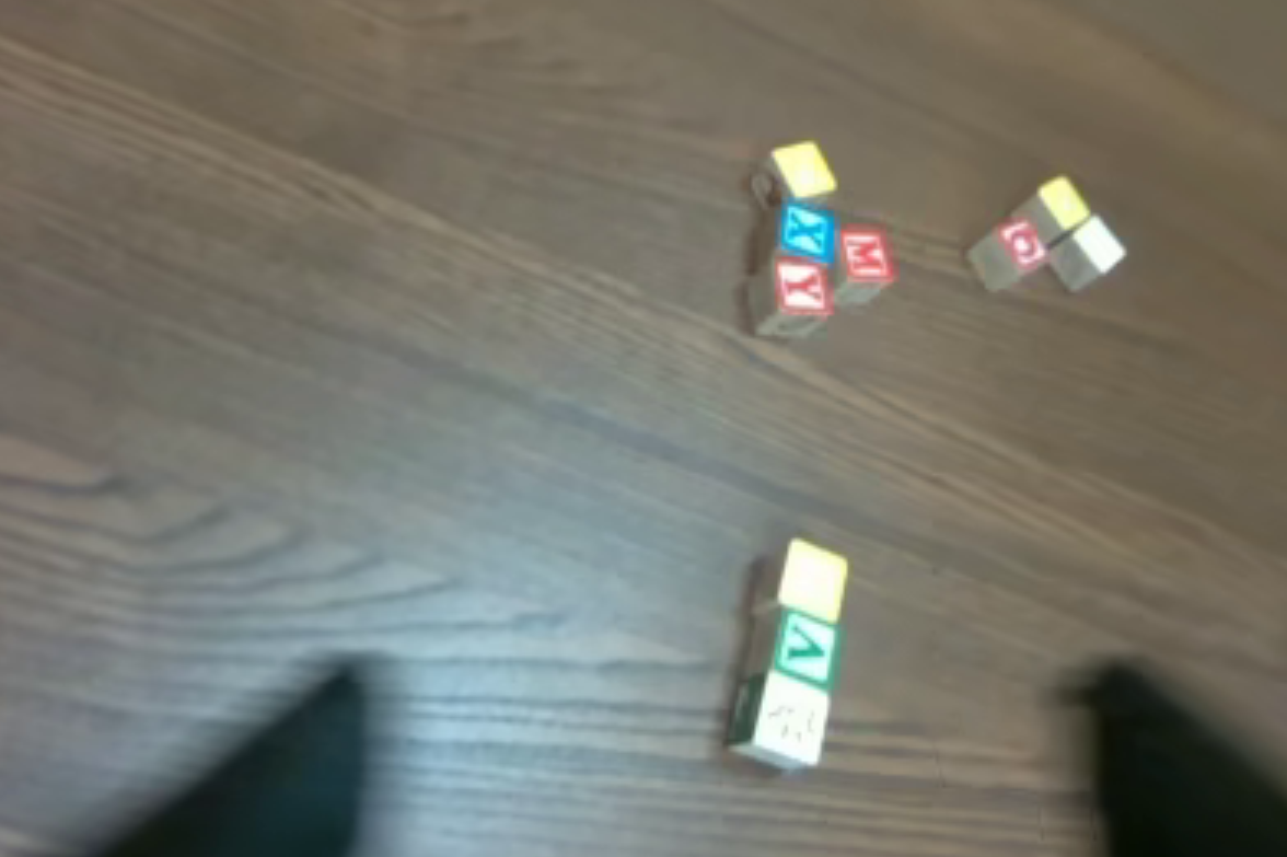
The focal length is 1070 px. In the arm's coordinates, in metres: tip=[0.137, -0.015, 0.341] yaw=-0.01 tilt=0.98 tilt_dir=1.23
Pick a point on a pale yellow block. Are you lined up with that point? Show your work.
Pale yellow block: at (812, 572)
Spot straight below the gripper: (294, 808)
Gap right in the image ≈ 0.197 m
Gap up in the image ≈ 0.100 m
Image right, in the arm's axes = (cos(yaw), sin(yaw)) = (cos(-0.01), sin(-0.01)) = (1.000, -0.010)
Image up, in the arm's axes = (-sin(yaw), cos(yaw)) = (0.010, 1.000)
Move = gap right × image right + gap up × image up = 0.197 × (1.000, -0.010) + 0.100 × (0.010, 1.000) = (0.198, 0.098) m
Goal = tip + move = (0.137, -0.015) + (0.198, 0.098) = (0.335, 0.083) m
Length of the move = √(0.198² + 0.098²) = 0.221 m
Lined up (within 0.02 m)? 0.221 ≥ 0.02, so no
